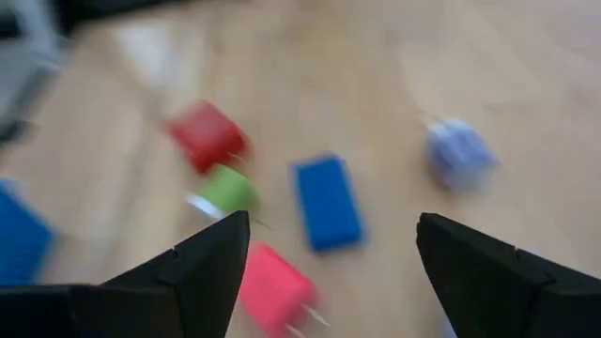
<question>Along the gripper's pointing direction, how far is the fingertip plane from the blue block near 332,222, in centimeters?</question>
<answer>roughly 6.5 cm</answer>
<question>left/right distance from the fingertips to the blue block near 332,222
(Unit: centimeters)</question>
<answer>right 0.8 cm</answer>
